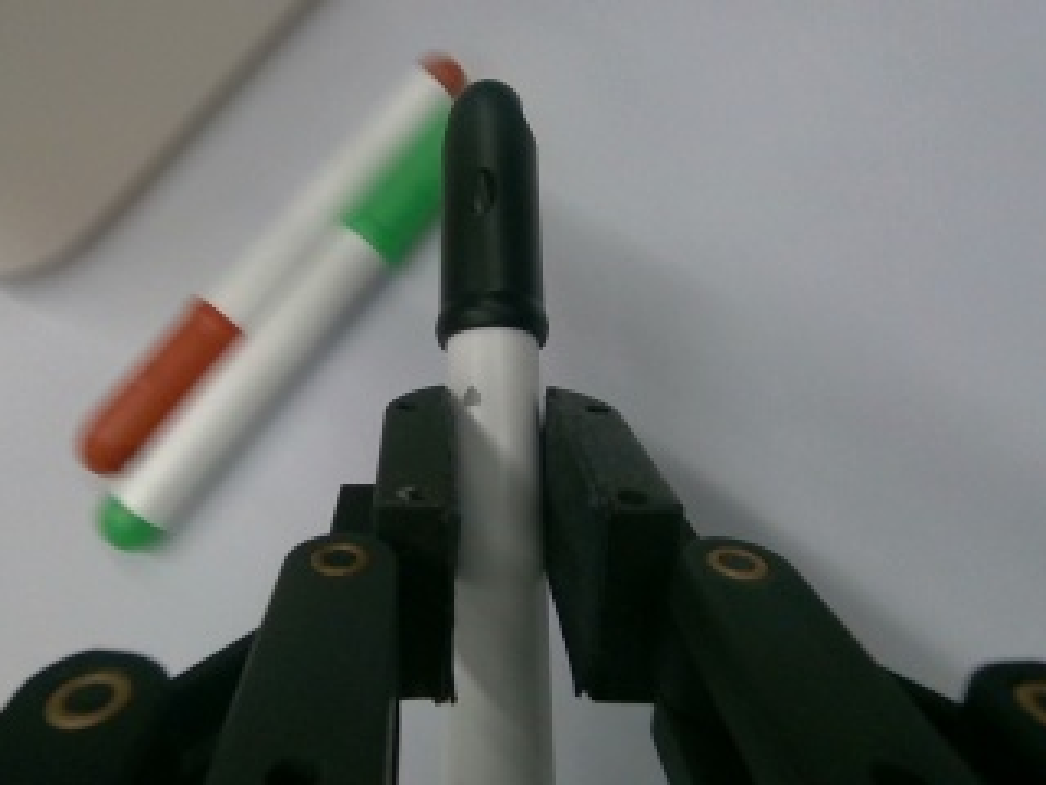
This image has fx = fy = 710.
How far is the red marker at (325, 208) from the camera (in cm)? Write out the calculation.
Real size ≈ 13.1 cm
Edges: (86, 462), (459, 68)
Size in pixels = √((459 − 86)² + (462 − 68)²) = 543 px
Distance from the camera = focal length × real size ÷ size in pixels = 710 × 13.1 ÷ 543 = 17.1 cm
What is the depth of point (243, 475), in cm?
16.3
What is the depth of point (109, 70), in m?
0.17
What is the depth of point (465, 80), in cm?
18.2
